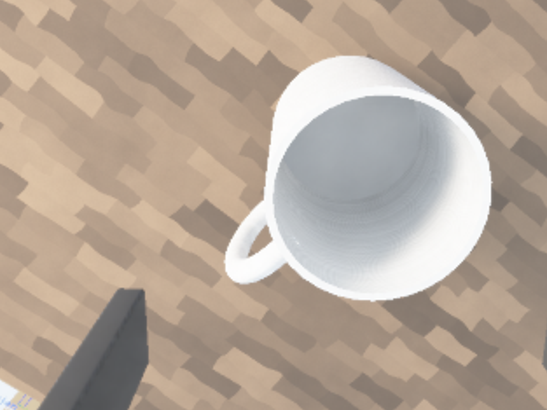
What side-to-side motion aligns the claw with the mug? About 0.026 metres right.
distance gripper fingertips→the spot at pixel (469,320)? It measures 0.247 metres.
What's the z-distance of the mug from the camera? It's about 0.292 metres away.
